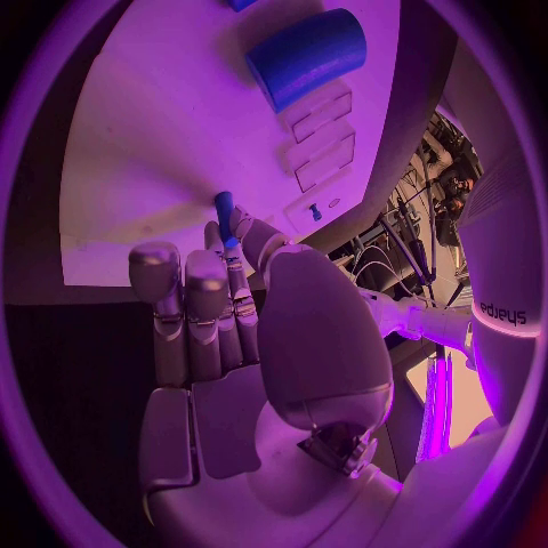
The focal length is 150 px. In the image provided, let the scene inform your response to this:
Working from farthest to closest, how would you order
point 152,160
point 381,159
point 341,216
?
point 341,216, point 381,159, point 152,160

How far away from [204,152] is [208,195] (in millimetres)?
41

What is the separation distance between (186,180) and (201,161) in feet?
0.06

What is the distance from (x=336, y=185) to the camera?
0.668 feet

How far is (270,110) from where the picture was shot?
0.284 feet

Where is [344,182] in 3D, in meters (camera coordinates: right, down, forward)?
(0.115, -0.114, 0.206)

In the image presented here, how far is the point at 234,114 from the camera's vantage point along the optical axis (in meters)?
0.08

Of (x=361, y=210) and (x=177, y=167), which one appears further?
(x=361, y=210)

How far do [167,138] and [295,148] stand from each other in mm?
102

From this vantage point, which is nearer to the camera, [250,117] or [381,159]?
[250,117]

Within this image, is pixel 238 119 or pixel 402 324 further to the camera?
pixel 402 324

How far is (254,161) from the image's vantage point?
0.12 metres

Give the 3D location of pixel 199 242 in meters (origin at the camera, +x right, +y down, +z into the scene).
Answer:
(-0.092, -0.032, 0.186)

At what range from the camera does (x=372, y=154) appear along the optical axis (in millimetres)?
171

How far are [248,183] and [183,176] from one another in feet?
0.21

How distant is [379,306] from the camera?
326mm

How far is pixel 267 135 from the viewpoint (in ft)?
0.34

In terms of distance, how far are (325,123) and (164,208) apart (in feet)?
0.49

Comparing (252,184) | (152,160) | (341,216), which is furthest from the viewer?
(341,216)

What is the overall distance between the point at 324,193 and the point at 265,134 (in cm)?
13.8

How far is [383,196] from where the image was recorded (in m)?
0.35

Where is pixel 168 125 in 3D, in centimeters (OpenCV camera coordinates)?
(-6.2, -7.3, 6.4)

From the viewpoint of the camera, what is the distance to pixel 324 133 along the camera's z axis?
4.13 inches
